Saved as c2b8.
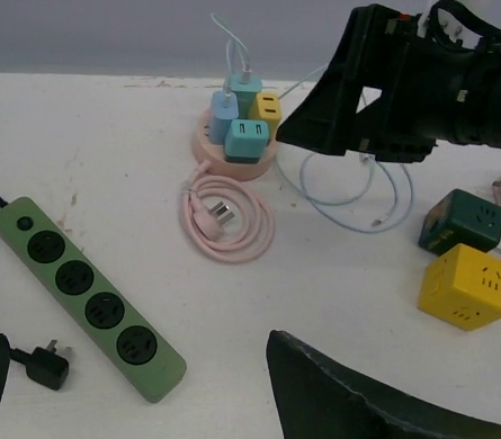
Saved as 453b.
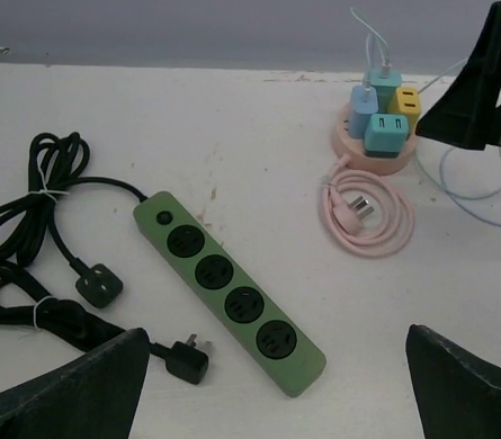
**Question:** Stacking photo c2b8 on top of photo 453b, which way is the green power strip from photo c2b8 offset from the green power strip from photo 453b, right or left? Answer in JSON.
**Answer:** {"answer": "left"}

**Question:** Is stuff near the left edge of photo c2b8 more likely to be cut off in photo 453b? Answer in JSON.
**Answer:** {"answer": "no"}

